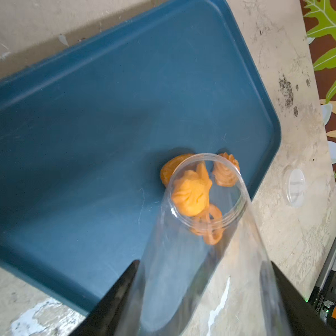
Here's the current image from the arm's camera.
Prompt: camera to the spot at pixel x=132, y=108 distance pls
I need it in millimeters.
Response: 173 mm

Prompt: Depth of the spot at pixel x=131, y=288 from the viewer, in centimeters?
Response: 8.2 cm

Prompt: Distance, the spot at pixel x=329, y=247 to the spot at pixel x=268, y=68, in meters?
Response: 0.418 m

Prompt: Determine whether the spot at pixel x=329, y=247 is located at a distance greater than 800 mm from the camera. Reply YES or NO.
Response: NO

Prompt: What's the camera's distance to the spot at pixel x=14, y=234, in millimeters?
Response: 136 mm

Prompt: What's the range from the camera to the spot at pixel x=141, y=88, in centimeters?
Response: 17.8 cm

